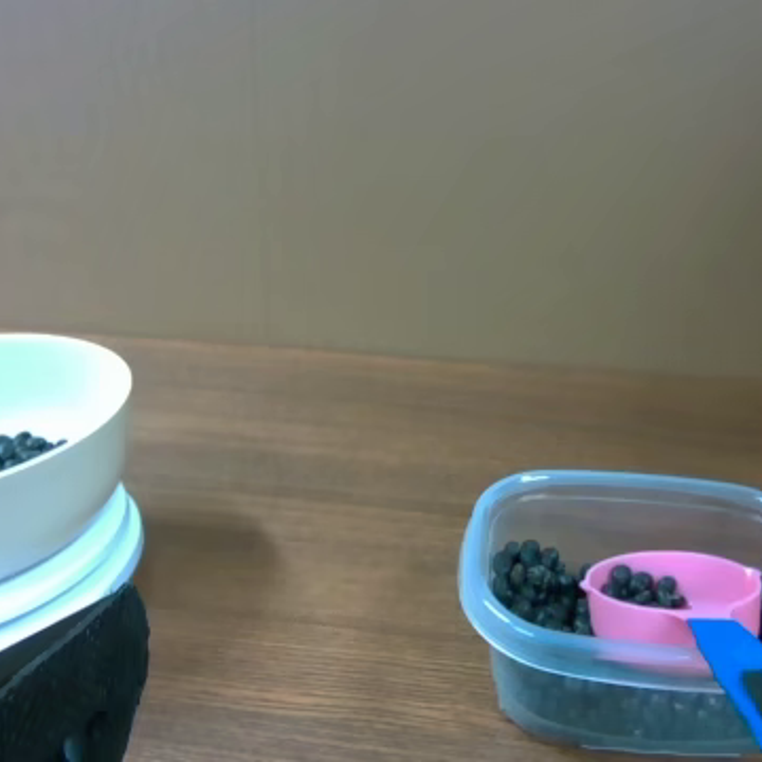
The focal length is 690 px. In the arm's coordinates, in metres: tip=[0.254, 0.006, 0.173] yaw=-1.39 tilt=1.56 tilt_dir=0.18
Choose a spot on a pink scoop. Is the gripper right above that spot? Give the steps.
Pink scoop: pixel (716, 583)
Spot straight below the gripper: below the image
Error right in the image: about 0.116 m
Error up in the image: about 0.177 m
Image right, in the arm's axes = (cos(yaw), sin(yaw)) = (cos(-1.39), sin(-1.39)) = (0.180, -0.984)
Image up, in the arm's axes = (-sin(yaw), cos(yaw)) = (0.984, 0.180)
Move = error right * image right + error up * image up = 0.116 * (0.180, -0.984) + 0.177 * (0.984, 0.180) = (0.195, -0.082) m
New position = tip + move = (0.254, 0.006) + (0.195, -0.082) = (0.449, -0.076) m
Length of the move = sqrt(0.195^2 + (-0.082)^2) = 0.212 m
Lined up (within 0.02 m)? 0.212 >= 0.02, so no
